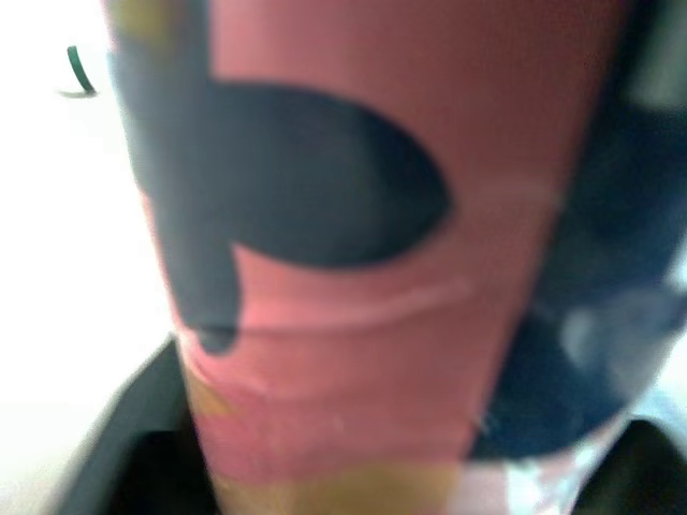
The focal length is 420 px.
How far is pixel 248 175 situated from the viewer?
0.206ft

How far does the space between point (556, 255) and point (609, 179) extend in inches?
0.57

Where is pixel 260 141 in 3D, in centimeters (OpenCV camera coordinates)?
(-1.2, -1.7, 6.2)

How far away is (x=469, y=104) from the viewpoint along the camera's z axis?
0.199 ft

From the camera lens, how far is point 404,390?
0.061m

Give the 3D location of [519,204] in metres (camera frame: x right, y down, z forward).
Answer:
(0.028, -0.009, 0.067)

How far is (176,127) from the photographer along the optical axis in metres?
0.060

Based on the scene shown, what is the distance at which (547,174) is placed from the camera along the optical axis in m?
0.064

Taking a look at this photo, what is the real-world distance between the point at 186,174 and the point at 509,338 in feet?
0.187

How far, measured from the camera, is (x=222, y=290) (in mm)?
60

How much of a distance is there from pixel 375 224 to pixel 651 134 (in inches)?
1.42

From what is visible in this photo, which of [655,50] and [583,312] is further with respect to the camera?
[583,312]

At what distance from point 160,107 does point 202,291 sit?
0.027 meters

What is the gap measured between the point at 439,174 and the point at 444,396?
0.034 meters

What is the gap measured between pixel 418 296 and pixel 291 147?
0.029 metres

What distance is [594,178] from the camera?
61mm

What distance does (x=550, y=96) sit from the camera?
0.187 feet

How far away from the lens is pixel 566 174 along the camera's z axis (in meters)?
0.064

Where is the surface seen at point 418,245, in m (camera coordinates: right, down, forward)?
(0.012, -0.002, 0.067)
